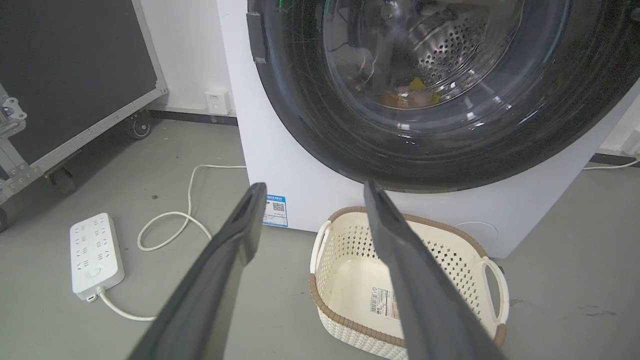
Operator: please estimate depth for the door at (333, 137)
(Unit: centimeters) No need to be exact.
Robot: About 41 cm from the camera.
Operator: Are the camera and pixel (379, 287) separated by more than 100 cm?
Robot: no
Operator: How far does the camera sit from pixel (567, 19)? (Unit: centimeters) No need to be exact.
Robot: Approximately 28 cm.
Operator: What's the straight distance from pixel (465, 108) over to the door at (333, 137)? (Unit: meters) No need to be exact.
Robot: Roughly 0.22 m.
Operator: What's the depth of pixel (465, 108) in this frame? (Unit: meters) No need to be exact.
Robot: Maybe 0.40 m.
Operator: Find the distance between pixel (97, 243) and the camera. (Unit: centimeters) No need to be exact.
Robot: That's 59 cm.
